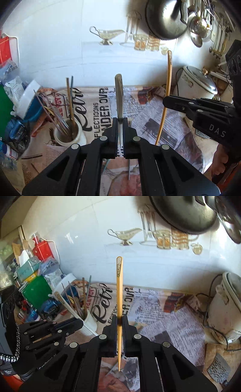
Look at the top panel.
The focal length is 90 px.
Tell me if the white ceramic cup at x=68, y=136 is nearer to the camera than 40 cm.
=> yes
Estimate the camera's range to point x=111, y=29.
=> approximately 28.1 cm
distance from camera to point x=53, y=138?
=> approximately 26.5 cm
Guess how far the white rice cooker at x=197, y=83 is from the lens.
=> approximately 31.6 cm
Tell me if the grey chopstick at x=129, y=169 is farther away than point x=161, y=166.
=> yes
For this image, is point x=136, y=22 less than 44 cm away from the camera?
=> yes
